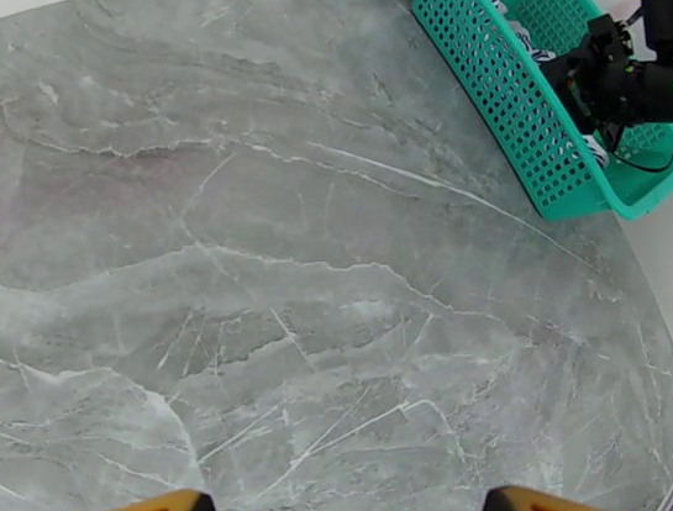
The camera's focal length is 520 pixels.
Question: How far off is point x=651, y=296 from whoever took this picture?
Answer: 21.4 inches.

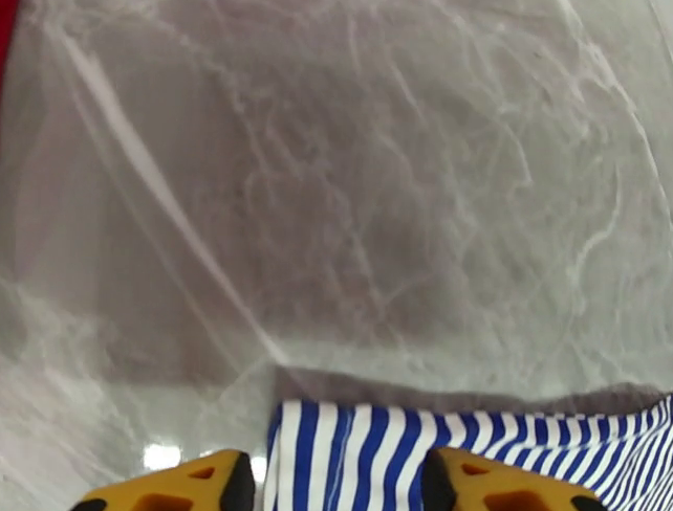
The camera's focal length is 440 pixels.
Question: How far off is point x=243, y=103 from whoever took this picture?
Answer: 3.8 inches.

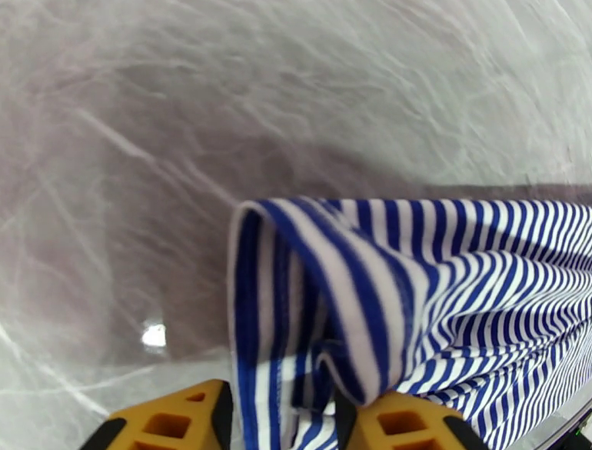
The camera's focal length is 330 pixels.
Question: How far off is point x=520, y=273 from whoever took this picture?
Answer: 3.9 inches.

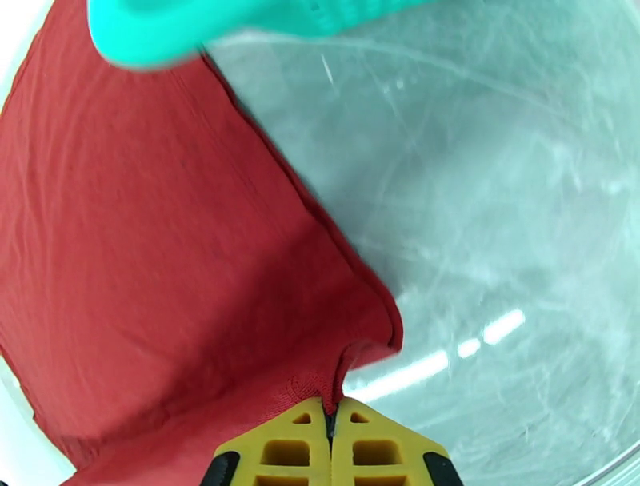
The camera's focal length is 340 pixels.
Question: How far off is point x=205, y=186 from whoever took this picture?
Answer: 6.8 inches.

